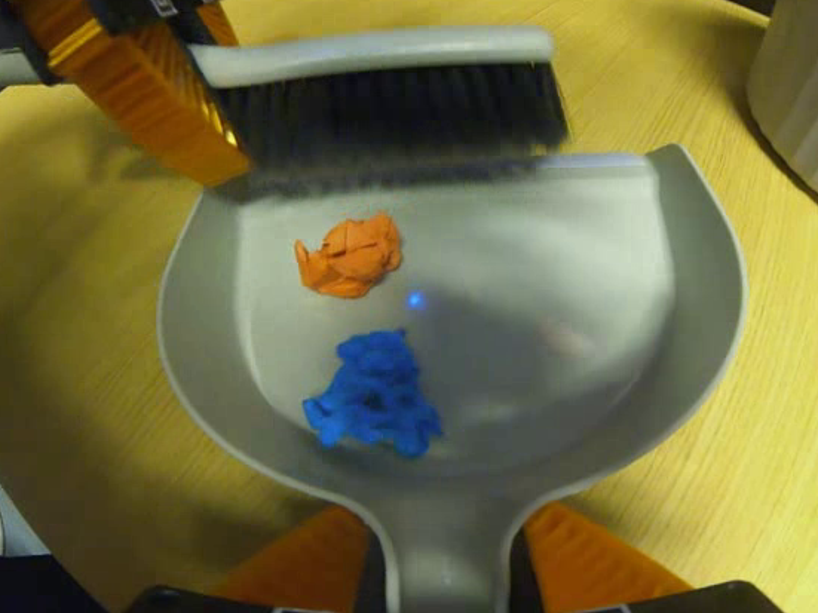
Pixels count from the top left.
If I tell a helper to swap the orange paper wad at [349, 256] with the grey dustpan at [532, 334], in which direction would they carry the orange paper wad at [349, 256] across the image, left or right?
Answer:
Right.
Using top-left origin pixel coordinates, which of the orange paper wad at [349, 256] or the blue paper wad at [377, 411] has the maximum vertical coordinate?
Answer:
The blue paper wad.
Which way, right or left in the image, would the grey dustpan at [532, 334] be shoved if the orange paper wad at [349, 256] were pushed straight into it?
Answer:
Right.
